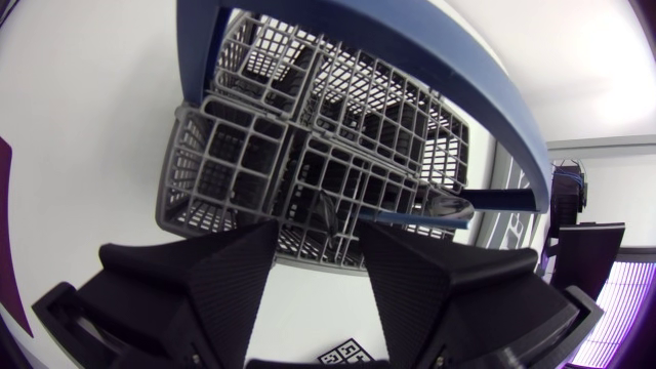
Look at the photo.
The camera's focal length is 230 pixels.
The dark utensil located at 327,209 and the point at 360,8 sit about 0.105 meters from each other.
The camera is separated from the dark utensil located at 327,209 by 0.124 meters.
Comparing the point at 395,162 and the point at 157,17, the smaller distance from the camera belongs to the point at 395,162.
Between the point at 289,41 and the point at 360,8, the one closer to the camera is the point at 360,8.
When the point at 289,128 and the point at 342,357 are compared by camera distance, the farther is the point at 342,357.
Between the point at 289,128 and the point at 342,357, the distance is 0.303 meters.
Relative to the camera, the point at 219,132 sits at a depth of 0.211 meters.
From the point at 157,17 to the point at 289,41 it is 0.210 meters.
